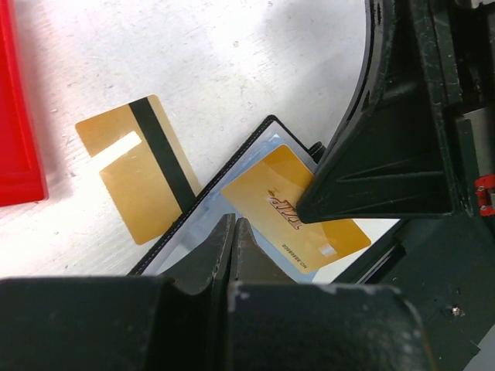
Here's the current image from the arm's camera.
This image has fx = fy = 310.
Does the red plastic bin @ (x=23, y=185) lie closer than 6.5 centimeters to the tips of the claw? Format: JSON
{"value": false}

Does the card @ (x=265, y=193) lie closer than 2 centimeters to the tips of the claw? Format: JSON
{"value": false}

